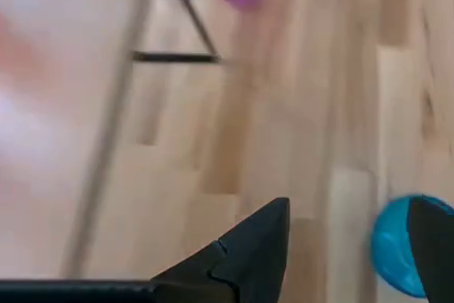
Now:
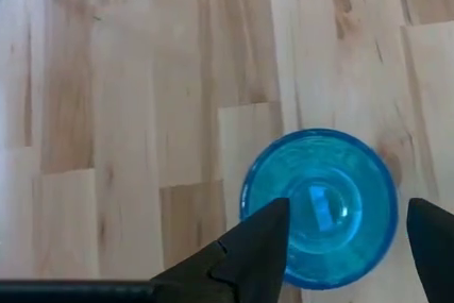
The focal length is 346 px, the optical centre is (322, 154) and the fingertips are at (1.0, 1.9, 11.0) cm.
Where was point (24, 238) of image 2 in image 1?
[178, 237]
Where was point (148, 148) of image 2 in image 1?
[279, 187]
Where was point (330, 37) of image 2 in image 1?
[417, 136]
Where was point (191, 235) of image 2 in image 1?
[301, 259]
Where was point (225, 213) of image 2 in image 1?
[327, 243]
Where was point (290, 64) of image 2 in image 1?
[387, 148]
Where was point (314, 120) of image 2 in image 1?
[399, 189]
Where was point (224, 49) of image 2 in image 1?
[343, 128]
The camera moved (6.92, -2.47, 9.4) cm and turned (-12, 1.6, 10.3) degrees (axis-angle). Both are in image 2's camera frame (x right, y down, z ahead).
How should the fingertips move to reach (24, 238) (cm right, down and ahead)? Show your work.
Same point in image 1: (178, 237)
Lens distortion: small
With the camera's turn undone = (178, 237) rotated by (12, -1.6, -10.3) degrees = (182, 188)
Parallax in x = 182 - 24 = 158 px
Pixels from centre = 182 - 322 = -140 px
Depth = (focal length * move right - pixels from centre * move ahead) / parallax = (346 * 6.92 - (-140) * 9.4) / 158 = (2394.32 - (-1316)) / 158 = 3710.32 / 158 = 23.5 cm
Right of the camera: about -20.5 cm
Down from the camera: about 5.8 cm
From the fingertips = (right, down, depth) - fingertips = (-20.5, 5.8, 23.5) - (1.0, 1.9, 11.0) = (-21.5, 3.9, 12.5) cm
If I closed now, would that point be between the fingertips? no
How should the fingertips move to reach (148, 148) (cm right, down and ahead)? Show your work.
Same point in image 1: (279, 187)
Lens distortion: small
With the camera's turn undone = (279, 187) rotated by (12, -1.6, -10.3) degrees = (269, 123)
Parallax in x = 269 - 148 = 121 px
Pixels from centre = 269 - 322 = -53 px
Depth = (focal length * move right - pixels from centre * move ahead) / parallax = (346 * 6.92 - (-53) * 9.4) / 121 = (2394.32 - (-498.2)) / 121 = 2892.52 / 121 = 23.9 cm
Right of the camera = (x - centre x) * depth / focal length = (148 - 322) * 23.9 / 346 = -12.0 cm
Down from the camera = (y - centre y) * depth / focal length = (148 - 154) * 23.9 / 346 = -0.4 cm
From the fingertips = (right, down, depth) - fingertips = (-12.0, -0.4, 23.9) - (1.0, 1.9, 11.0) = (-13.0, -2.3, 12.9) cm
If I closed now, would that point be between the fingertips? no
